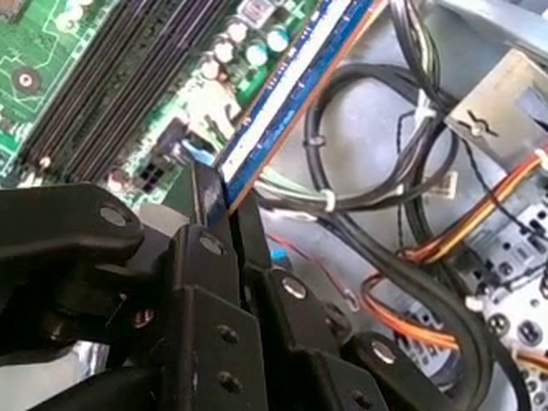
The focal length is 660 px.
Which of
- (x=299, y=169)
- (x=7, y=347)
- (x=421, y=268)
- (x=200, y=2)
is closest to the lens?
(x=7, y=347)

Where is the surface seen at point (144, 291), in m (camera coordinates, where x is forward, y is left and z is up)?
(0.109, 0.022, -0.015)

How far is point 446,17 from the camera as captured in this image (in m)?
0.275

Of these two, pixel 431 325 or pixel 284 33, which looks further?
pixel 431 325

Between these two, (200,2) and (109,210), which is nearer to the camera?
(109,210)

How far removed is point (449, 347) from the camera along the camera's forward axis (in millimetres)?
283

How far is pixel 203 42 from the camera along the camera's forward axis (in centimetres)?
26.0

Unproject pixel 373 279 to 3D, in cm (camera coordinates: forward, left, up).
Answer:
(31.8, -4.6, -3.5)

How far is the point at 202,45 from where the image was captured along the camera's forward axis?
0.857 ft

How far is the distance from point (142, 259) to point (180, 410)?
4.3 cm

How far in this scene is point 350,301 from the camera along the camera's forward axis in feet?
1.102

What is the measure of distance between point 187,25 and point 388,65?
0.303 feet

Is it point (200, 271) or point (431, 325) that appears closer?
point (200, 271)

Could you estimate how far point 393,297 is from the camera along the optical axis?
317mm

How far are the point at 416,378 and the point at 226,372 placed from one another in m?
0.043

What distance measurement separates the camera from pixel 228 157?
0.161 metres

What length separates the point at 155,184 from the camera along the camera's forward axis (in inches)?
11.36

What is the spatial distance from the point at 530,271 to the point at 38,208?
0.265 metres

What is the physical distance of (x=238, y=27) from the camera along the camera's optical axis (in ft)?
0.835

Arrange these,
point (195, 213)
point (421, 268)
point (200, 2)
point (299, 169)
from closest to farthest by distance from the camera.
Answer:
1. point (195, 213)
2. point (200, 2)
3. point (421, 268)
4. point (299, 169)

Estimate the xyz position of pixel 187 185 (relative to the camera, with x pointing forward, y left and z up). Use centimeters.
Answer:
(15.0, 2.0, 0.5)

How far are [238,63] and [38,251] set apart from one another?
0.191 meters

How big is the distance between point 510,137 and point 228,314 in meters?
0.190
